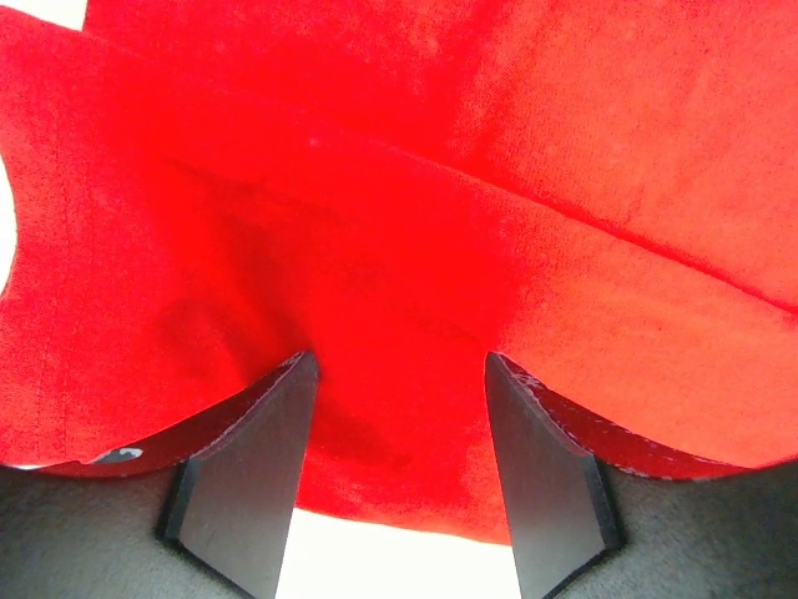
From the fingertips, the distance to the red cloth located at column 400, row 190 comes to 5.1cm.
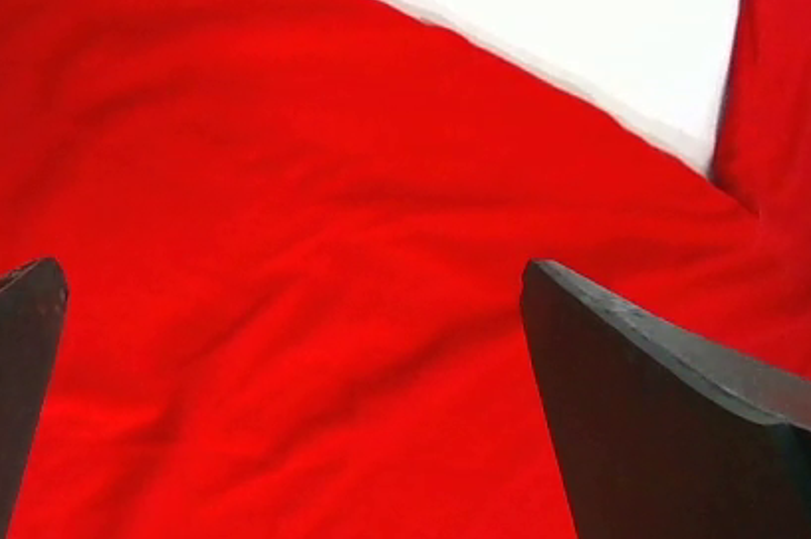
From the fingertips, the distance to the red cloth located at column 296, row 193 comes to 13.3cm.
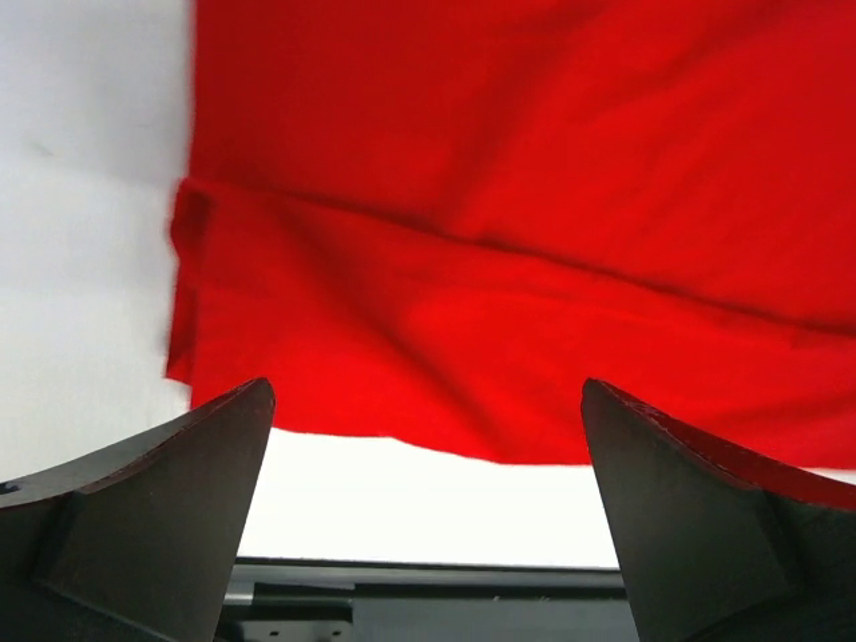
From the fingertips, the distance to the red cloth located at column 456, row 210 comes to 8.0cm.
